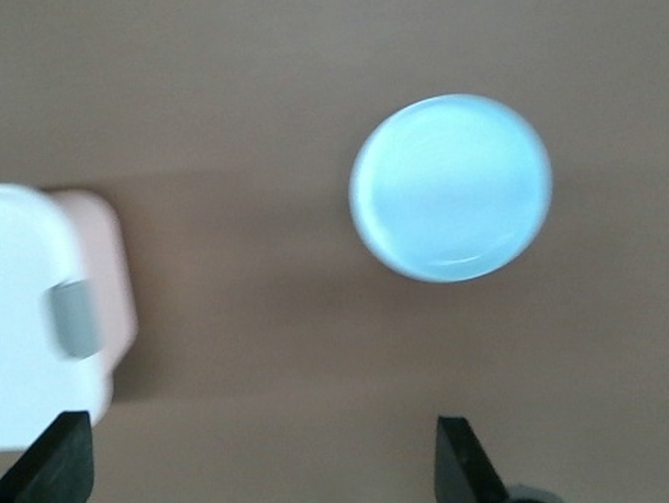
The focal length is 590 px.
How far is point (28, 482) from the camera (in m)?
0.119
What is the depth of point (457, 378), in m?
0.628
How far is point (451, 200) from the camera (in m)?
0.583
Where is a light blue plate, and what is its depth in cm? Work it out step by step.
Position in the image: (450, 176)
Edges: (350, 187), (550, 187)
Apparent size = 550 - 350 = 200 px
Actual size ≈ 19.2 cm
Depth = focal length * actual size / apparent size = 590 * 19.2 / 200 = 56.6 cm
